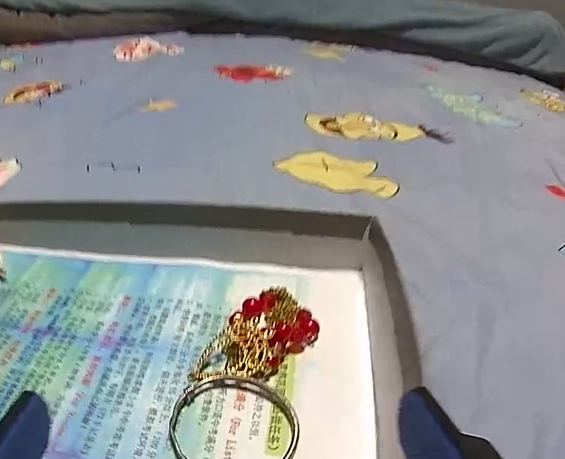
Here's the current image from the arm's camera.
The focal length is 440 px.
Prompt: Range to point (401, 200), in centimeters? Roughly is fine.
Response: 32 centimeters

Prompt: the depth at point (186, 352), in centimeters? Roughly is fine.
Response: 18 centimeters

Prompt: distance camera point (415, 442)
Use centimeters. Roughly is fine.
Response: 10 centimeters

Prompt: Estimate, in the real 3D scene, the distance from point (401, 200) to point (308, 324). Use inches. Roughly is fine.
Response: 6 inches

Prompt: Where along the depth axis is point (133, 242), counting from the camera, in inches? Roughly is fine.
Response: 9 inches

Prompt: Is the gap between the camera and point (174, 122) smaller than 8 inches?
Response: no

